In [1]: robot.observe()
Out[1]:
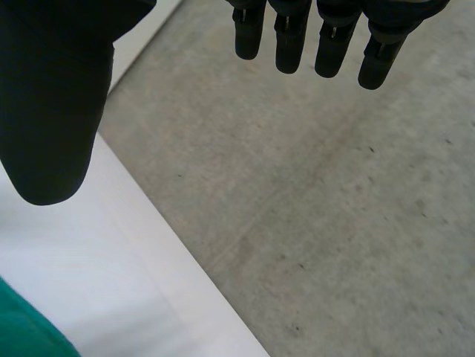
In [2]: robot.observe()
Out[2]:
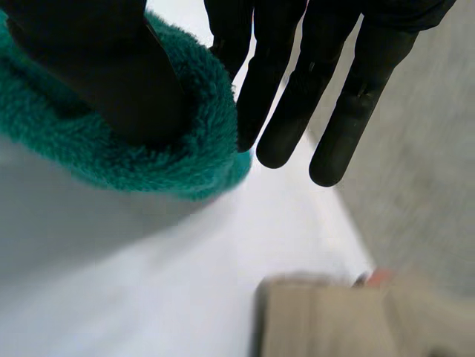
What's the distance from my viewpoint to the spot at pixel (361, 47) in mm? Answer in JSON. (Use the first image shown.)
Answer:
{"result_mm": 597}
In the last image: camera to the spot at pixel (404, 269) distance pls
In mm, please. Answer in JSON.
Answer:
{"result_mm": 613}
